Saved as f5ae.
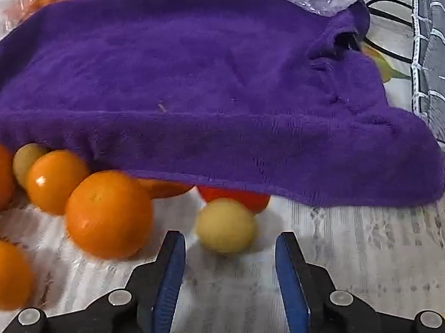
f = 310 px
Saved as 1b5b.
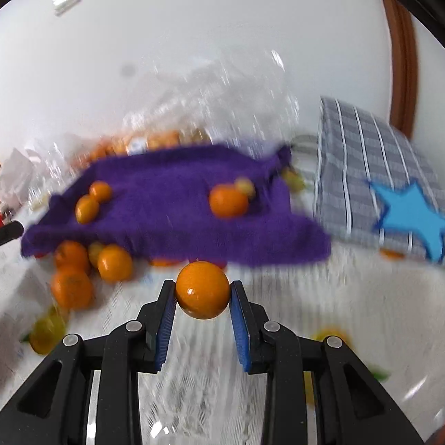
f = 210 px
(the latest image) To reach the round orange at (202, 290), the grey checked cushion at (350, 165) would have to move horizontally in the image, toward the left.
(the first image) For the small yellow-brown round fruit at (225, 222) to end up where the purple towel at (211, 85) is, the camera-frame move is 1.0 cm left, 7.5 cm up and 8.1 cm forward.
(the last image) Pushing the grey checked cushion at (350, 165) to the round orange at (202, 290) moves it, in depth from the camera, closer
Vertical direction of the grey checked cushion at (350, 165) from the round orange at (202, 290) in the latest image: up
